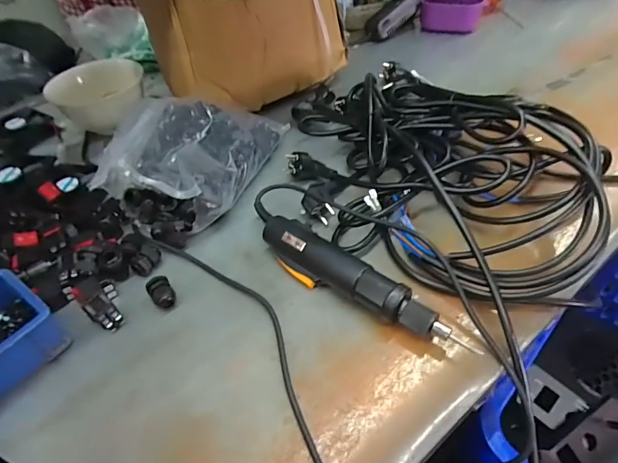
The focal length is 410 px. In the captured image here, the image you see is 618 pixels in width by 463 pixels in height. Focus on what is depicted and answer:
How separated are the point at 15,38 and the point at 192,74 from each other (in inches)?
15.53

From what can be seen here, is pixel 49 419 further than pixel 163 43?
No

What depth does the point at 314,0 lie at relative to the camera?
61.6 cm

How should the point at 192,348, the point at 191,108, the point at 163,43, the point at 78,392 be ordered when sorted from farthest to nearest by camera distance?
1. the point at 163,43
2. the point at 191,108
3. the point at 78,392
4. the point at 192,348

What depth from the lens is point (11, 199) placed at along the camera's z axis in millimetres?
490

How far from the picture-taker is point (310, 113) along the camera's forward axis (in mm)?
623

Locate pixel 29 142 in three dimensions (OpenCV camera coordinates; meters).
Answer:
(-0.461, -0.147, 0.670)

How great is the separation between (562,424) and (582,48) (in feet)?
2.244

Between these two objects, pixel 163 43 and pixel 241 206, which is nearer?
pixel 241 206

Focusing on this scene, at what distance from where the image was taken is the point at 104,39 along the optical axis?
0.850m

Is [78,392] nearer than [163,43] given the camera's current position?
Yes

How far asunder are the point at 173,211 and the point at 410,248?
284 mm

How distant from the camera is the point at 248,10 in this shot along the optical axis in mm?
561

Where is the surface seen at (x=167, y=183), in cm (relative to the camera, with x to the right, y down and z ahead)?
(-15.9, -5.4, 45.6)

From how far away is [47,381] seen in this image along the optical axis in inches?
17.29

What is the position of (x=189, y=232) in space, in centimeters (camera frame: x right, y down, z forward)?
(-14.1, 0.1, 47.8)

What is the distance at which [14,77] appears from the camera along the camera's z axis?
76.2 centimetres

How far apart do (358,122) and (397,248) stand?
0.644 ft

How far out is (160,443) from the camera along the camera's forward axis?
1.150 feet

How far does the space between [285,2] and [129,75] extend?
281 mm

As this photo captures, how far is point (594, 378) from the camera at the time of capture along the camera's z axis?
0.576m

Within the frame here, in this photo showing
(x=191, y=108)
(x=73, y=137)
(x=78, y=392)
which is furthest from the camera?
(x=73, y=137)

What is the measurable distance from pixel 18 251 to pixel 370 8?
2.640ft
